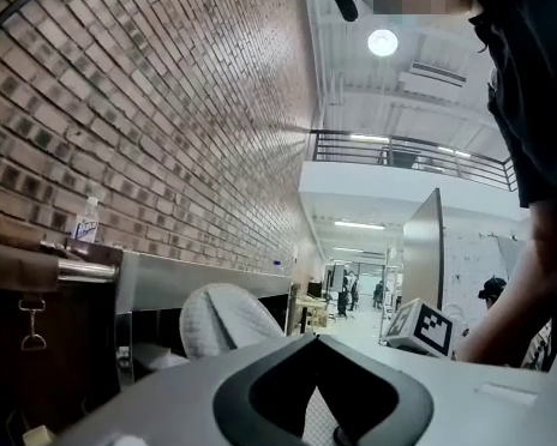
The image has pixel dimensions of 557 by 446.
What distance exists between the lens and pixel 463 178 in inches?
86.44

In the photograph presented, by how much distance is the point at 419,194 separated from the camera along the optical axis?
235.4 cm

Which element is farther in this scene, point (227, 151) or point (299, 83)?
point (299, 83)

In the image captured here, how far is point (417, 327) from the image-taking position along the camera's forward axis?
0.14 meters

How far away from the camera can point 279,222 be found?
7.407 ft

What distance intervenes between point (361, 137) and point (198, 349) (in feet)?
13.32

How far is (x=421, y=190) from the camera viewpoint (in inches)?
93.03

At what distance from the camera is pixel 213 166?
1.06 metres

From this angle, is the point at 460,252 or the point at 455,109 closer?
the point at 460,252

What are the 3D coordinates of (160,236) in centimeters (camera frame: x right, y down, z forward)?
(-51.6, 4.7, 75.0)

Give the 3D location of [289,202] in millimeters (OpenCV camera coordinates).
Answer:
(158, -304, 2623)

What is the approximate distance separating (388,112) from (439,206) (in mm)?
4210

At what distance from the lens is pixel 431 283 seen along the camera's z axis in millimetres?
914

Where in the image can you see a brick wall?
[160,124]

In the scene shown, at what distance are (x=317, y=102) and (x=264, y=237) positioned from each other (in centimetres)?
380.2

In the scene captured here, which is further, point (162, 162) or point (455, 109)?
point (455, 109)

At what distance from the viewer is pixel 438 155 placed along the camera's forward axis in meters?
2.61

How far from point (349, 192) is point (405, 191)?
910 millimetres
